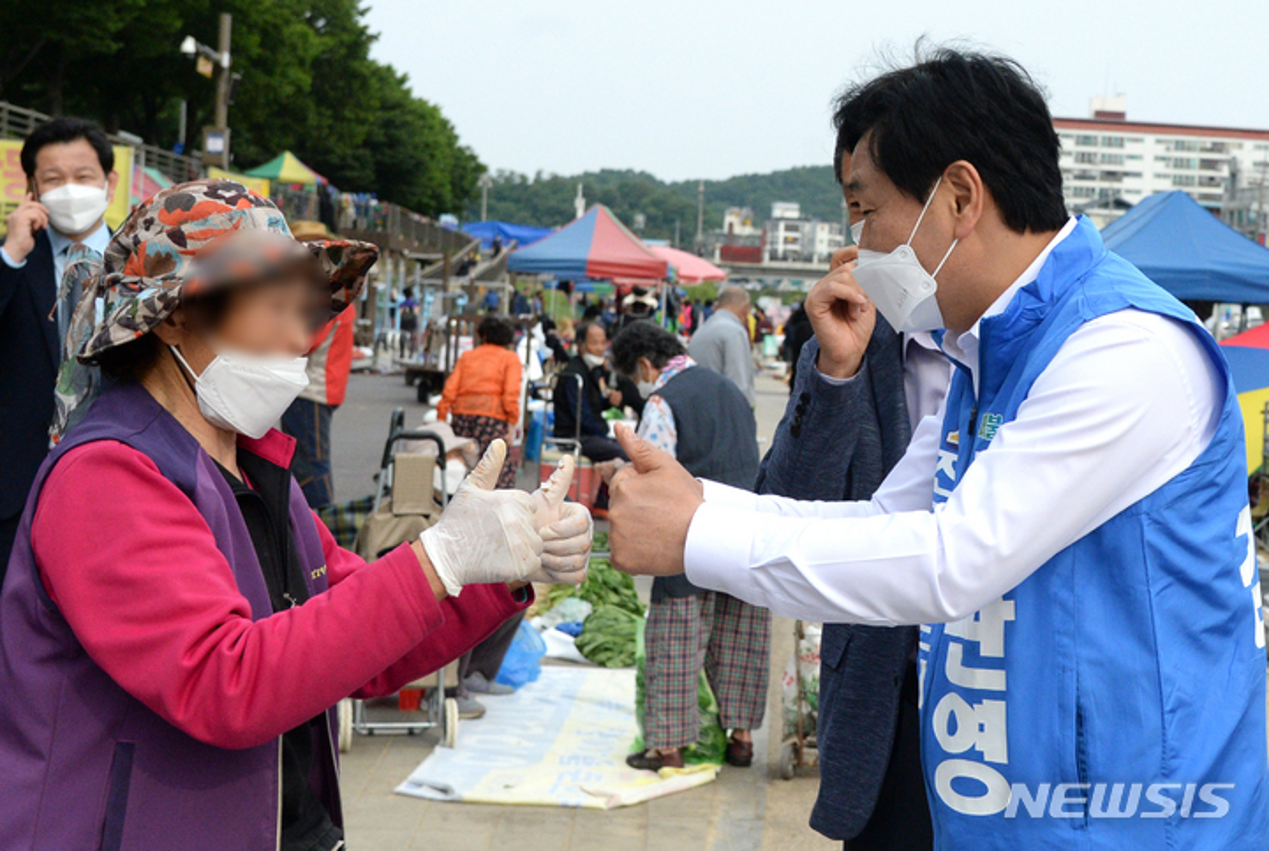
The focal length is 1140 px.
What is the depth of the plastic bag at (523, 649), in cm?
656.6
